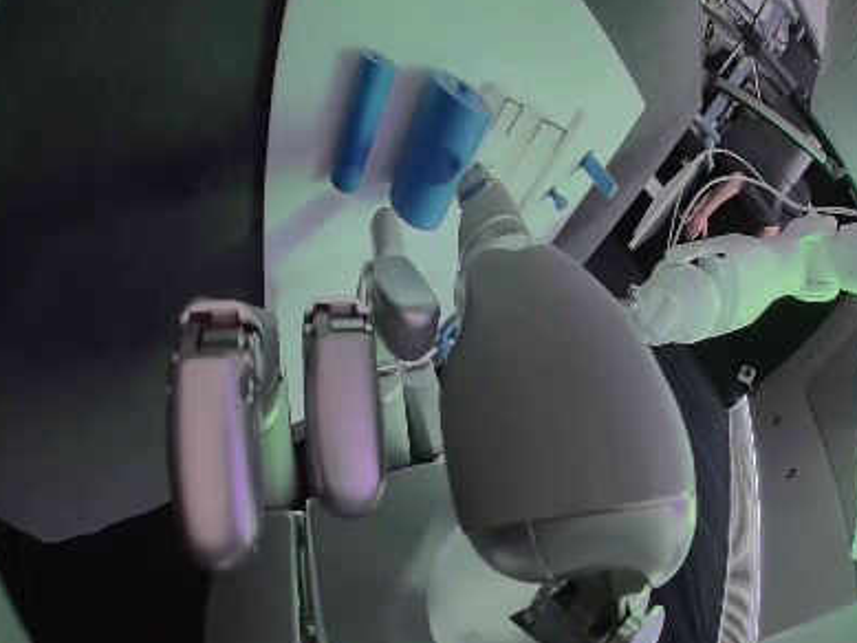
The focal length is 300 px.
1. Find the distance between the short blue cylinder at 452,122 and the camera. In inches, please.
4.5 inches
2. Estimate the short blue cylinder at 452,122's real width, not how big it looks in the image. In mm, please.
27 millimetres
